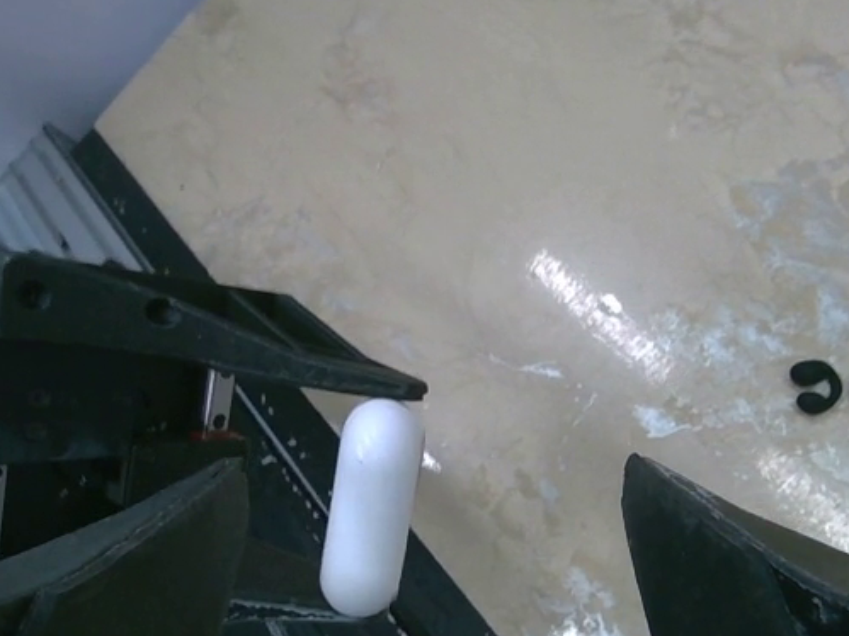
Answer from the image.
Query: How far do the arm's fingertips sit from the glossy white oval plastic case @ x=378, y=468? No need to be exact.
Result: 0.04m
